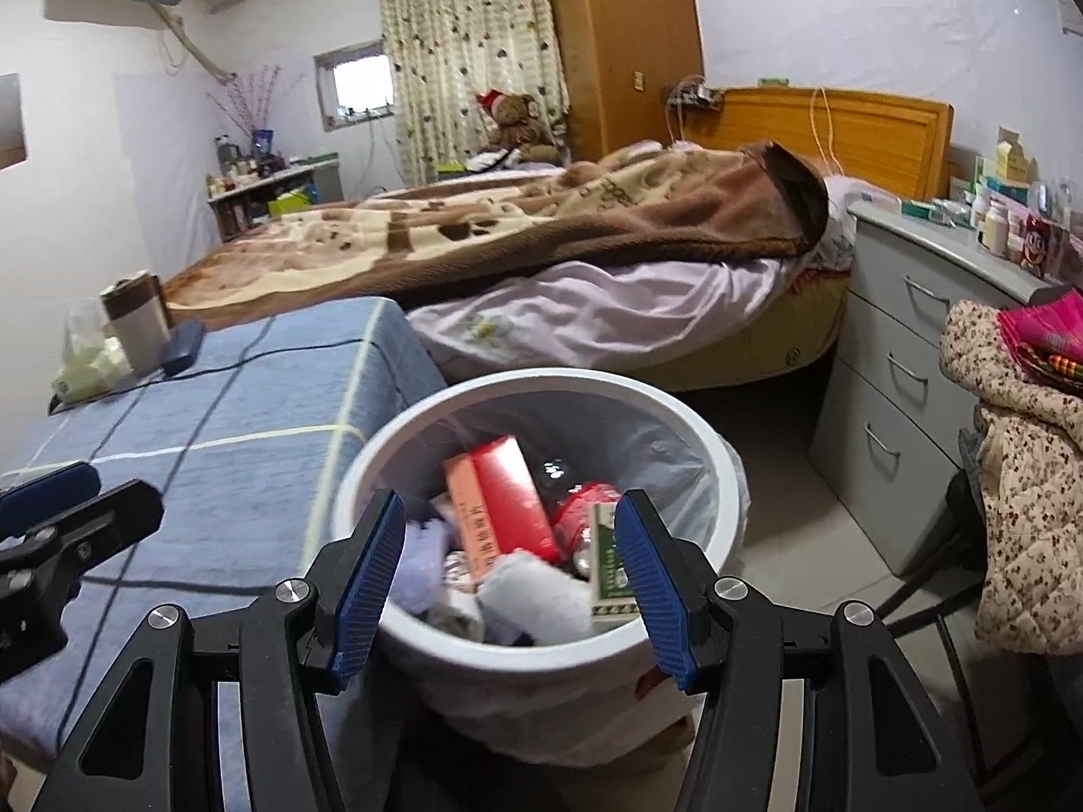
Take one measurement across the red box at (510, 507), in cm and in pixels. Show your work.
Real span ~ 5.9 cm
Opposite edges: (458, 528), (539, 496)
Span in pixels = sqrt((539 - 458)**2 + (528 - 496)**2) = 87 px
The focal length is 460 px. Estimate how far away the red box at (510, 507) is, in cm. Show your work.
Distance = focal length * real span / span in pixels = 460 * 5.9 / 87 = 31.2 cm
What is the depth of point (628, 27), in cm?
153.8
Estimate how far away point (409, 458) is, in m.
0.328
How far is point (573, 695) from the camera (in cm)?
16.8
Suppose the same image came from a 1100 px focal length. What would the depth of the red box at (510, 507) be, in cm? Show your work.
Distance = focal length * real span / span in pixels = 1100 * 5.9 / 87 = 74.6 cm
